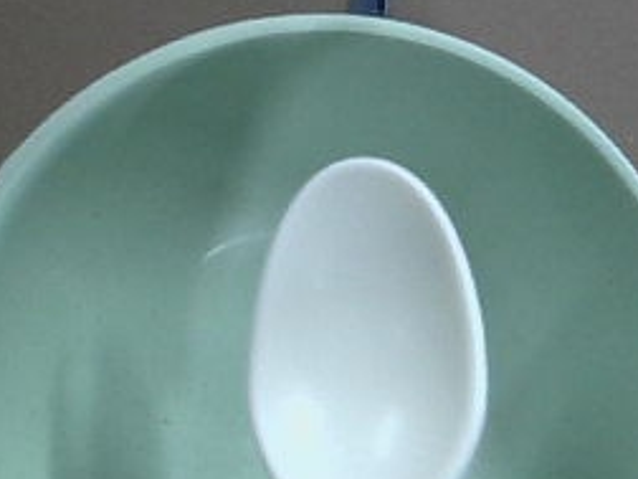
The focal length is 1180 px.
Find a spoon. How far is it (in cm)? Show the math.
Location: (365, 340)
Edge pixels: (274, 476), (459, 476)
Size in pixels = 459 - 274 = 185 px
True size ~ 2.6 cm
Depth = focal length * true size / size in pixels = 1180 * 2.6 / 185 = 16.6 cm
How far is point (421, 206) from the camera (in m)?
0.188
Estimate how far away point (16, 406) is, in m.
0.214
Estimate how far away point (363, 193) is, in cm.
19.0
